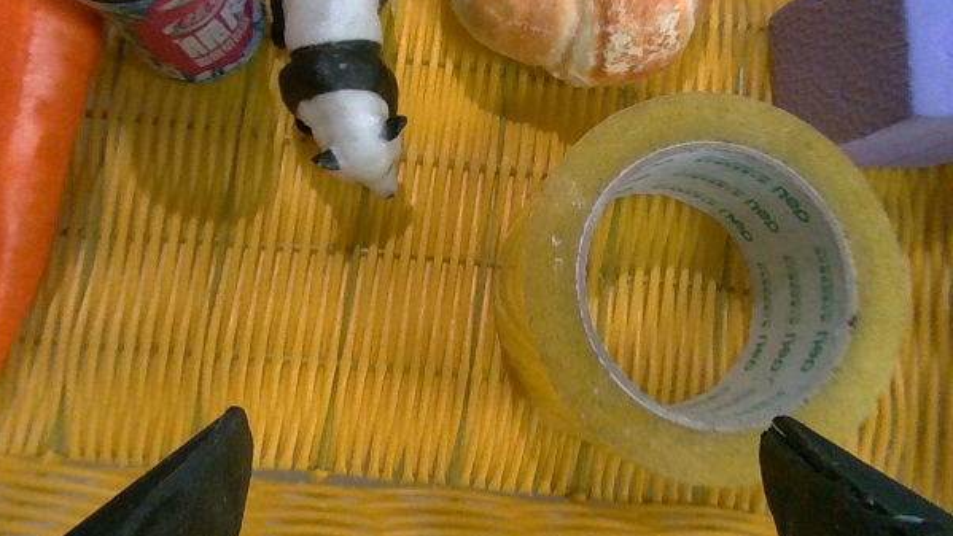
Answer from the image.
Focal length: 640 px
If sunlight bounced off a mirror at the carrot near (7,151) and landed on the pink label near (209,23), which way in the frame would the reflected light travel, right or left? right
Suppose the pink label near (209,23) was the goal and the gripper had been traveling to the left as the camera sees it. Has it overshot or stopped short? stopped short
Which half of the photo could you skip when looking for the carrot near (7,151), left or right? right
